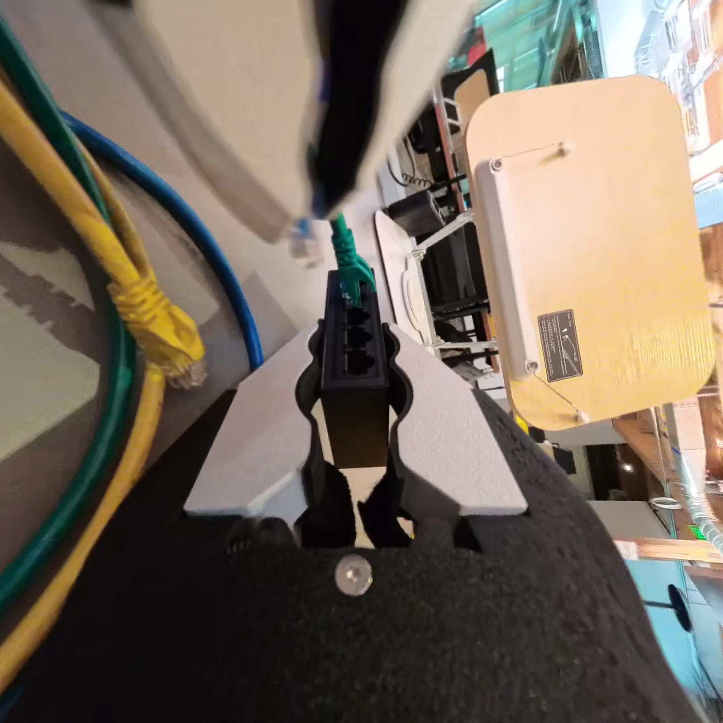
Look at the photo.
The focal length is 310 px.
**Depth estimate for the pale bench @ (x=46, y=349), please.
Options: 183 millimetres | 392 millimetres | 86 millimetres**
86 millimetres

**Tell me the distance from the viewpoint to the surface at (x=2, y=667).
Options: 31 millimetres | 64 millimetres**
64 millimetres

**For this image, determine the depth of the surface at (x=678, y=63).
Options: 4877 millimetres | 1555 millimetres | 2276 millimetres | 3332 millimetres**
3332 millimetres

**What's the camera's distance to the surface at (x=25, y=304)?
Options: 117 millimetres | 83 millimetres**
83 millimetres

